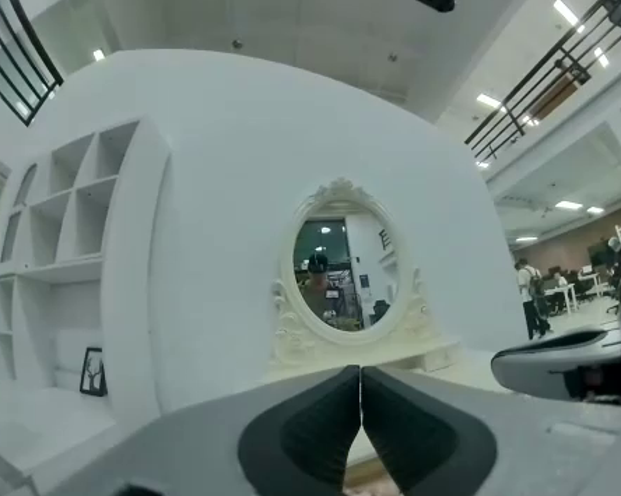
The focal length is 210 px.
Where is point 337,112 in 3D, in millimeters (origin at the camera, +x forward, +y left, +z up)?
(1133, -129, 800)

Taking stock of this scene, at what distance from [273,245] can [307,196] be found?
0.857 feet

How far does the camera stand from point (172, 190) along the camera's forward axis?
929mm

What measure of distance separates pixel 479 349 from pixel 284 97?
175.2 centimetres

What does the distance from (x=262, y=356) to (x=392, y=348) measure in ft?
1.621

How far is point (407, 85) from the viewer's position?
383.7 centimetres

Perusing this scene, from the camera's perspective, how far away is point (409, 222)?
0.934 meters

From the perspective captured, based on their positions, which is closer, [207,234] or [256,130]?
[207,234]

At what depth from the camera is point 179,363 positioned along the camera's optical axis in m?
0.709

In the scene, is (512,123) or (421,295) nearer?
(421,295)

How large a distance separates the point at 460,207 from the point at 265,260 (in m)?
1.085

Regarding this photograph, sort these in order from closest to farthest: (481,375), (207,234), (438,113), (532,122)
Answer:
(481,375) → (207,234) → (532,122) → (438,113)

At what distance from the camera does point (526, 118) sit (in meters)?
2.126

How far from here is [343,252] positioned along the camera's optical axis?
0.895 m

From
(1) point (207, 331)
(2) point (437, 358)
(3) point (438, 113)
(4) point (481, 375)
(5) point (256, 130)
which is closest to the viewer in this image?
(4) point (481, 375)

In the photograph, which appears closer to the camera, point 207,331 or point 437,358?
point 437,358

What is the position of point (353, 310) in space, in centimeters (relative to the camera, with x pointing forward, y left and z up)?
(81.0, -16.6, -25.4)

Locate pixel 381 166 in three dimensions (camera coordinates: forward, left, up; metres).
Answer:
(1.028, -0.354, 0.432)

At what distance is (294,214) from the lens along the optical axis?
0.906 meters

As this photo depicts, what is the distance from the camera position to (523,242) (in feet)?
14.036

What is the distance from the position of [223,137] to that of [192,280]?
715 millimetres

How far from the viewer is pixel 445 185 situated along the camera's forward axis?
104.6 cm

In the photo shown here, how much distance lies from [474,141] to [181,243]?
17.822 ft
